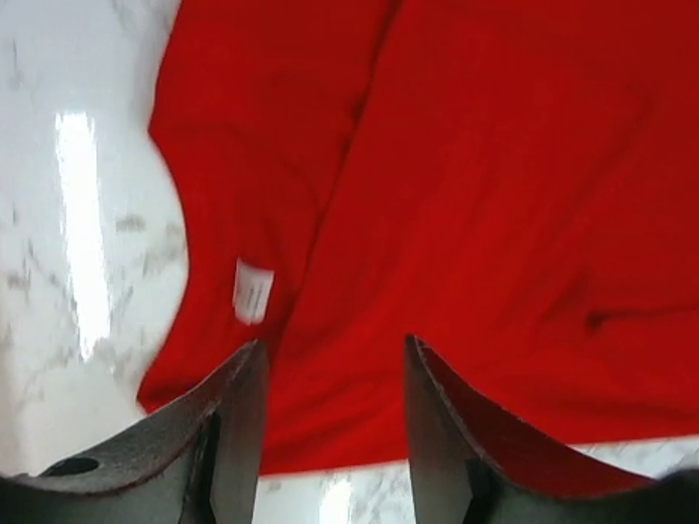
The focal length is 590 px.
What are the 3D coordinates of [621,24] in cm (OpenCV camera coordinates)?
(14.6, -12.7, 32.0)

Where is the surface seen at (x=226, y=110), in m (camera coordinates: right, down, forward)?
(-0.058, -0.071, 0.279)

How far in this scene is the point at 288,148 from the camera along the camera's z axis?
28.9 centimetres

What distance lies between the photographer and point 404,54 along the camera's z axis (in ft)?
0.954

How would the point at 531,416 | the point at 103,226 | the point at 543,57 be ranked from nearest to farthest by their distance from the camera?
the point at 103,226 < the point at 543,57 < the point at 531,416

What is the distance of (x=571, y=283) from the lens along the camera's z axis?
0.358 meters

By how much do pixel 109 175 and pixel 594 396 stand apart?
1.072 feet

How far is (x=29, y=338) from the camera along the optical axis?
29.7 cm

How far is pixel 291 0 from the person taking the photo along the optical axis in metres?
0.274

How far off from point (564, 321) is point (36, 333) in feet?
0.982

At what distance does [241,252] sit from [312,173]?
54 mm

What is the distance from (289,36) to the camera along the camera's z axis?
278 millimetres

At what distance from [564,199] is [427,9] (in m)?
0.131

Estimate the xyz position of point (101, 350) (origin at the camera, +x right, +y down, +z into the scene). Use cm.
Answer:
(-13.1, 4.7, 30.8)

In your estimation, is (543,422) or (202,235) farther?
(543,422)

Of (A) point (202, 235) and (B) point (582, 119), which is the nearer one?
(A) point (202, 235)

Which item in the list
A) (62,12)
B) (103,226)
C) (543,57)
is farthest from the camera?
(543,57)

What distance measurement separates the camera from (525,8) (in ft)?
0.994

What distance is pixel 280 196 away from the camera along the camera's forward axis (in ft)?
0.967

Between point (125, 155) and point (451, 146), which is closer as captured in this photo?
point (125, 155)

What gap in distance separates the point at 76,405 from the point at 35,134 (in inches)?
5.68

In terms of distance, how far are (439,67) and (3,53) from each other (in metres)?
0.200

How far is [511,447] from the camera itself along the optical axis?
82mm
